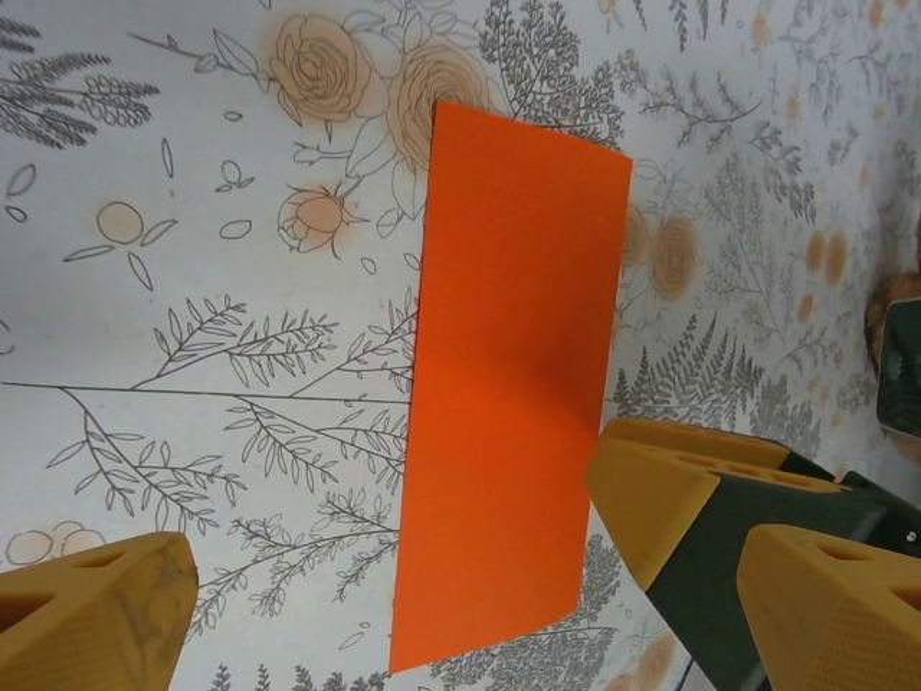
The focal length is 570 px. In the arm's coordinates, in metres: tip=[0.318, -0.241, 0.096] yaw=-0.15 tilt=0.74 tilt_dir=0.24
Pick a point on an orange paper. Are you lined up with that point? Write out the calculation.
Orange paper: at (525, 215)
Spot straight below the gripper: (270, 431)
Offset right in the image ≈ 0.098 m
Offset up in the image ≈ 0.060 m
Image right, in the arm's axes = (cos(yaw), sin(yaw)) = (cos(-0.15), sin(-0.15)) = (0.989, -0.149)
Image up, in the arm's axes = (-sin(yaw), cos(yaw)) = (0.149, 0.989)
Move = offset right * image right + offset up * image up = 0.098 * (0.989, -0.149) + 0.060 * (0.149, 0.989) = (0.106, 0.045) m
Goal = tip + move = (0.318, -0.241) + (0.106, 0.045) = (0.424, -0.196) m
Distance to move = sqrt(0.106^2 + 0.045^2) = 0.115 m
Lined up (within 0.02 m)? 0.115 >= 0.02, so no
